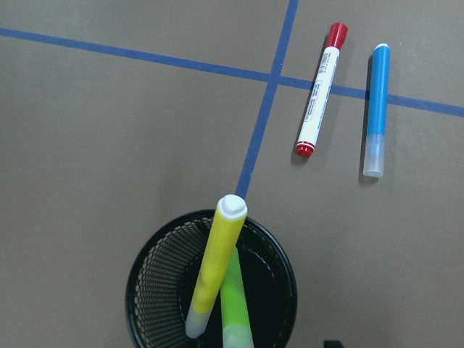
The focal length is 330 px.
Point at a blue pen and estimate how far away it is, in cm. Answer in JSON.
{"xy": [380, 56], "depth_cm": 31.0}
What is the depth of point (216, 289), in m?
0.199
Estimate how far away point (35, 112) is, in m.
0.340
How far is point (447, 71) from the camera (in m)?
0.312
